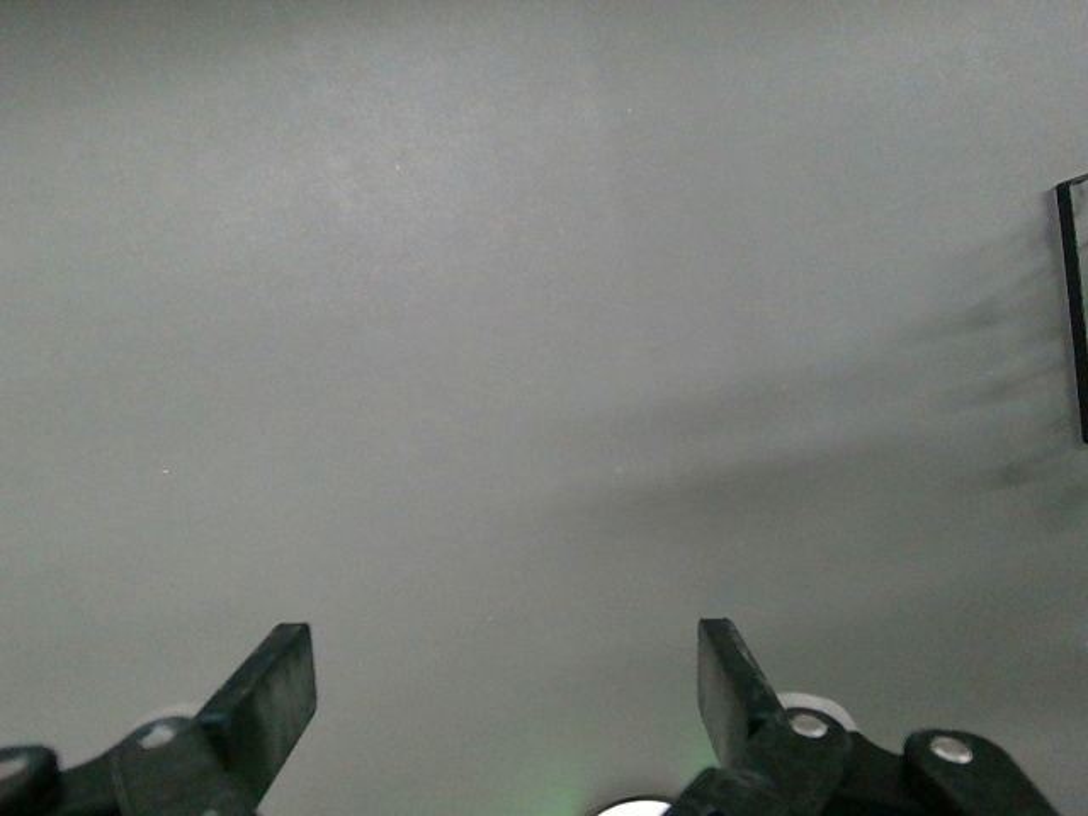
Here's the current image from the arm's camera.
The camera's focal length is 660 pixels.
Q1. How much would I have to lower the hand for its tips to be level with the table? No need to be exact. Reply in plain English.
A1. To bring its tips level with the table, the hand must descend 16 inches.

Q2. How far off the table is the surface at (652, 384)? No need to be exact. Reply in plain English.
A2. Relative to the table, the height of the surface at (652, 384) is 0 inches.

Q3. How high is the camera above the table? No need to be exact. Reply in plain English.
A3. The lens's height over the table is 22 inches.

